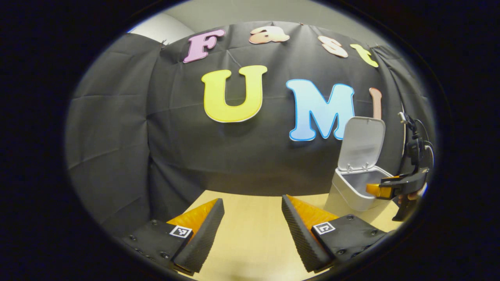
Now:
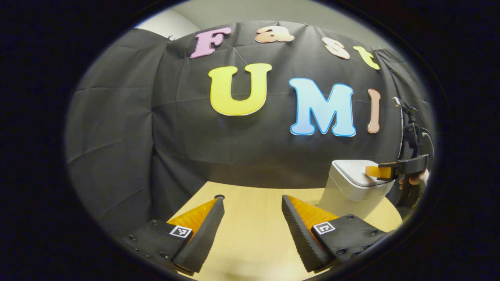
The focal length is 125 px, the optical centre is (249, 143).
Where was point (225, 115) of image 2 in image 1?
[220, 122]
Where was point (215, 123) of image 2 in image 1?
[210, 130]
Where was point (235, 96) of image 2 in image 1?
[229, 101]
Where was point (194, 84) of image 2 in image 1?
[187, 90]
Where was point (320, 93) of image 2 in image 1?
[319, 95]
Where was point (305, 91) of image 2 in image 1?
[304, 93]
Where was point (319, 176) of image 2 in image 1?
[322, 184]
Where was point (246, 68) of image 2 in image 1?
[240, 71]
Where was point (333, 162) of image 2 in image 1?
[336, 169]
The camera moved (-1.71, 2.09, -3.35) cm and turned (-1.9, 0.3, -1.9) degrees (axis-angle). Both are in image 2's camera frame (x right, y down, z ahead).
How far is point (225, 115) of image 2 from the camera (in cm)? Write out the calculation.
Match in image 1: (220, 122)
Lens distortion: too large to triangulate
Estimated depth ~ 62.0 cm
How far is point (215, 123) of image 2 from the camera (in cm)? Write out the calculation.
Match in image 1: (210, 130)
Lens distortion: small
Corrected for the turn = (210, 130) rotated by (1.9, -0.3, 1.9) degrees = (210, 124)
Parallax in x = 210 - 215 = -5 px, too small to triangulate
Estimated depth ~ 63.7 cm
